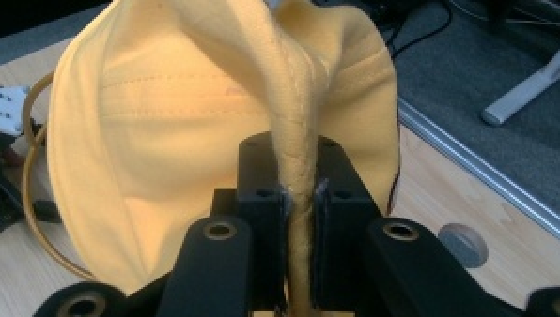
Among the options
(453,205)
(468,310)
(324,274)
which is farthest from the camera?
(453,205)

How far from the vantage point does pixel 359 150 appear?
6.11 inches

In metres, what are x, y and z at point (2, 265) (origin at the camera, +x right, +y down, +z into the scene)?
(-0.263, 0.102, 0.366)

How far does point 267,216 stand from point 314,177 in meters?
0.02

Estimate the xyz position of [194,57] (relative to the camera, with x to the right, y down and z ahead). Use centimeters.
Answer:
(-2.7, -3.2, 12.7)

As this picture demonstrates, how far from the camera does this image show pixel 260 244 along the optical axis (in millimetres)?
80

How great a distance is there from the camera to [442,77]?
4.977ft

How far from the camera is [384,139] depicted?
158 mm

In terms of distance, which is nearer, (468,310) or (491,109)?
(468,310)

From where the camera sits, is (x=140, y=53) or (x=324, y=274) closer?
(x=324, y=274)

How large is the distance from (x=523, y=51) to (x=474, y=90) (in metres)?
0.36

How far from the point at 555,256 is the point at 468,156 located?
0.91 m

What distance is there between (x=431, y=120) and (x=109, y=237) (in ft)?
4.40

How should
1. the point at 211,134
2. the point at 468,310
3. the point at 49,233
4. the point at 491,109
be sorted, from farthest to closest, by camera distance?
the point at 491,109
the point at 49,233
the point at 211,134
the point at 468,310

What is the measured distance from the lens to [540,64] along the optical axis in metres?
1.61

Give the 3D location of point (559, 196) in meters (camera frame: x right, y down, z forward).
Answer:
(0.801, 0.107, 1.247)

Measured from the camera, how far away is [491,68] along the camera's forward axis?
1.57 meters

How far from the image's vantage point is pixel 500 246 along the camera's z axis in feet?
1.43

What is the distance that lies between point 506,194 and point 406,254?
4.326 feet

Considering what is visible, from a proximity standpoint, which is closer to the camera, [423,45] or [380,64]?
[380,64]

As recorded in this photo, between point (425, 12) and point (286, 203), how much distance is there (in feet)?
6.19

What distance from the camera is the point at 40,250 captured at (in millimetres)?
378

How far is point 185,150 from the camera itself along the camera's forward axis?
131 millimetres
